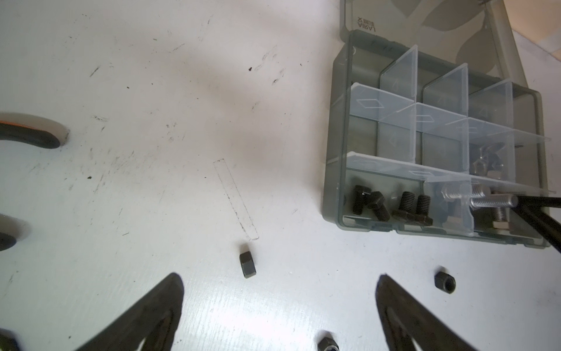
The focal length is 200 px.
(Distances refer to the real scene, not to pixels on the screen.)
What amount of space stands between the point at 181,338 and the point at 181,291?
13.8cm

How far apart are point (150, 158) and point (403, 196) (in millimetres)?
294

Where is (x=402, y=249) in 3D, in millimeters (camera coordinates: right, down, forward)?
(157, 90, 251)

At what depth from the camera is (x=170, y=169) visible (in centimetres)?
20.0

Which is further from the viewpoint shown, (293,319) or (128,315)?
(293,319)

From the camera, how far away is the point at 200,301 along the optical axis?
19.4 centimetres

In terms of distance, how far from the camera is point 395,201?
0.26 m

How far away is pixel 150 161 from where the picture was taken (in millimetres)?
196

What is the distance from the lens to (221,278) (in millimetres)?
200

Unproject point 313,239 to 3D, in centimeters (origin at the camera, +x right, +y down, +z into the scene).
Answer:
(3.9, 7.0, 22.7)

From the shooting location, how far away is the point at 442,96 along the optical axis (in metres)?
0.26

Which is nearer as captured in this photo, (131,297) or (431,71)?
(131,297)

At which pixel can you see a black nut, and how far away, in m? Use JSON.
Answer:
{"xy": [247, 265], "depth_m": 0.191}

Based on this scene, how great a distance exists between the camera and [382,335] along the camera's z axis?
23.4 centimetres

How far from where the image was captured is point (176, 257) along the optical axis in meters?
0.19

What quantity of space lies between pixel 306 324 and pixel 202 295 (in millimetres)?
115

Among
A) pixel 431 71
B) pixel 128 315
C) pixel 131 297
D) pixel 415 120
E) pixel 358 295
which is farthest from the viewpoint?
pixel 431 71

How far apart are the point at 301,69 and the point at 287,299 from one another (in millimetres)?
254
